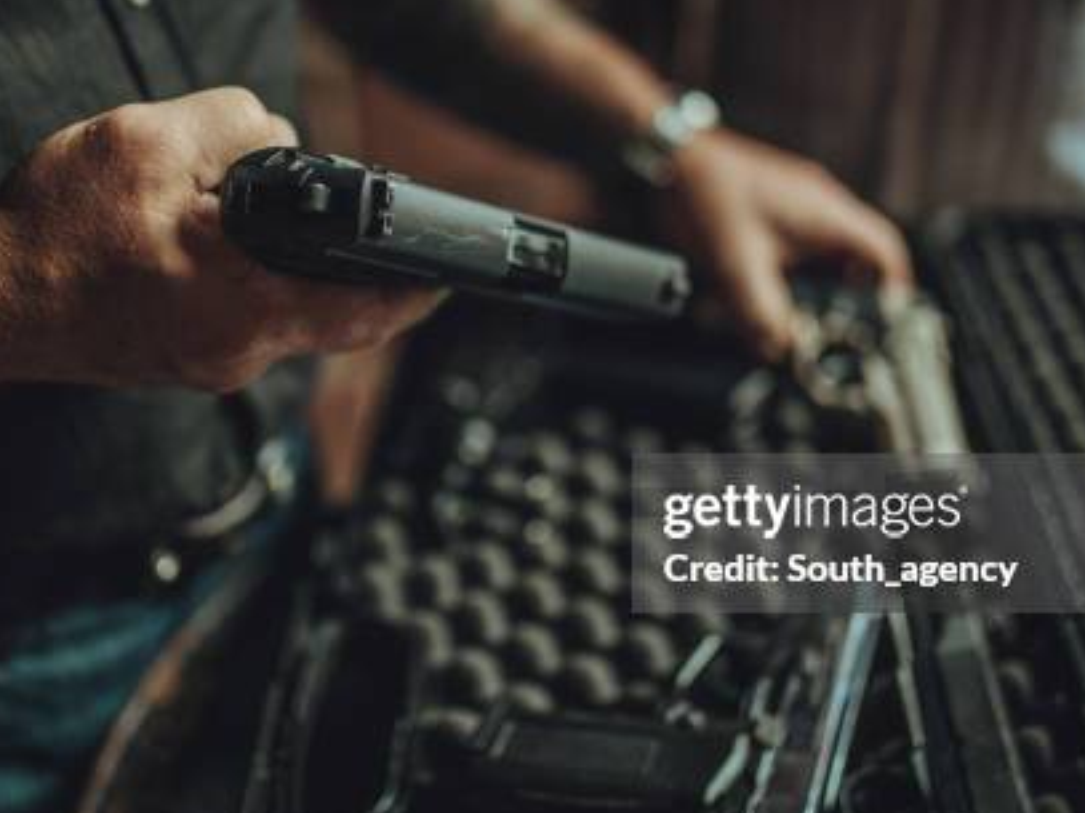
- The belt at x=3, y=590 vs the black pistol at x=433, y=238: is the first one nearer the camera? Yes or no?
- no
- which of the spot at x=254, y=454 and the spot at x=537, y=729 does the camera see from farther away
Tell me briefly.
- The spot at x=254, y=454 sits farther back.
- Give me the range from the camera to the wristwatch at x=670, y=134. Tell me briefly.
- Somewhere near 29.7 inches.
